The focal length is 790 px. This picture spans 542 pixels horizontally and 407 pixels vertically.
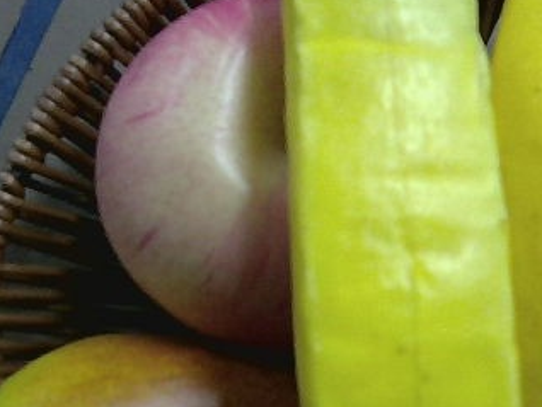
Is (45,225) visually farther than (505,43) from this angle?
Yes

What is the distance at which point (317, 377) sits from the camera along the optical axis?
0.113 m

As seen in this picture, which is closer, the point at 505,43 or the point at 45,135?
the point at 505,43

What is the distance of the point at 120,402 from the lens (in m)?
0.160

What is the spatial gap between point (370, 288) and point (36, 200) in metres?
0.132

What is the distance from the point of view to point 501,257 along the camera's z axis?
116 mm

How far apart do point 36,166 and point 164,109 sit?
0.167 feet

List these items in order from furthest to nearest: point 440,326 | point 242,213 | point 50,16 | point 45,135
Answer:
point 50,16
point 45,135
point 242,213
point 440,326

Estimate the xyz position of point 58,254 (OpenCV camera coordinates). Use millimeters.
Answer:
(-54, 13, 205)

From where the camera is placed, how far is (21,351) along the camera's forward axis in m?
0.196

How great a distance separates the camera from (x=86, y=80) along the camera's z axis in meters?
0.199

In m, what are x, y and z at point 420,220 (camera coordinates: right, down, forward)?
(0.022, 0.003, 0.114)

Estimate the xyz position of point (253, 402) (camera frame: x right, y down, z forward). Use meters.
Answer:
(-0.004, 0.041, 0.163)

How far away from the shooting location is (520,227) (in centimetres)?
14.1

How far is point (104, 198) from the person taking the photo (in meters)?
0.166

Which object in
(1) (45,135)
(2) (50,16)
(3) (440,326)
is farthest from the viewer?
(2) (50,16)

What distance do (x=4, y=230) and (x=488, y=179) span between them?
12.2 cm

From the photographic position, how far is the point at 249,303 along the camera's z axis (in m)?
0.157

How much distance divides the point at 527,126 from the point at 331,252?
0.054 metres

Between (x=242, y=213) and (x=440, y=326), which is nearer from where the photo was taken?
(x=440, y=326)

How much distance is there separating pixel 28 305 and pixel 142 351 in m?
0.044

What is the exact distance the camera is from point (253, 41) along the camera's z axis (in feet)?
0.531

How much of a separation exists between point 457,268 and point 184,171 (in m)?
0.063
